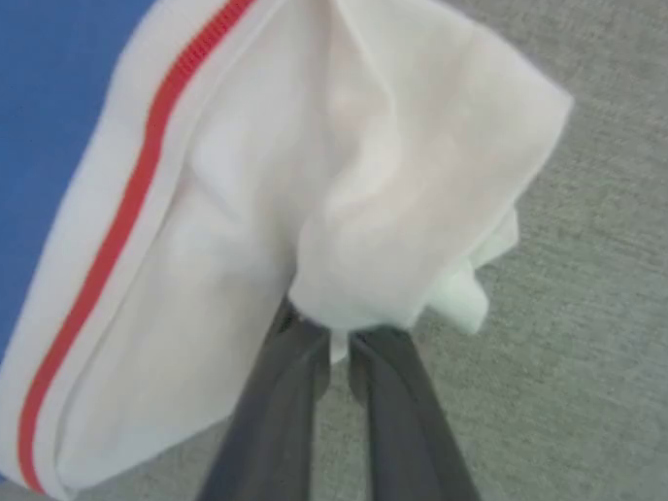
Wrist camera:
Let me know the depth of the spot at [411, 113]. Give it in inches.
3.2 in.
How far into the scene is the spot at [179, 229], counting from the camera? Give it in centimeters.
9.3 cm.
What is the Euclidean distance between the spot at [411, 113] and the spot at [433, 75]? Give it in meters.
0.007 m.
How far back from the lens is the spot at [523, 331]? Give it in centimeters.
9.3 cm.
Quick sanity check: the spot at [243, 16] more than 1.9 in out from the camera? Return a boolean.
True
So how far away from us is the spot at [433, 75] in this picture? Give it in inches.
3.1 in.
